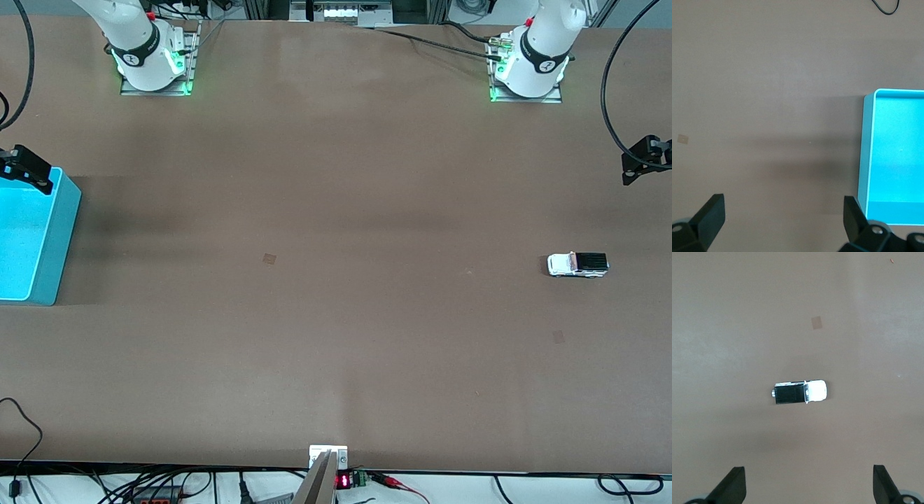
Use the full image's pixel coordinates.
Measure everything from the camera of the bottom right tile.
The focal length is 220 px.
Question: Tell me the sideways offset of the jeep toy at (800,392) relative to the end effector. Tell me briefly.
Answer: Maybe 4.6 cm left.

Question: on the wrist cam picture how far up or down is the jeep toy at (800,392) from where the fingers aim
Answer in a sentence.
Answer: Shift 2.1 cm up to line up.

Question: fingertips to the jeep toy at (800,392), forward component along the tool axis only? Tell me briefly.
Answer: 36.0 cm forward.

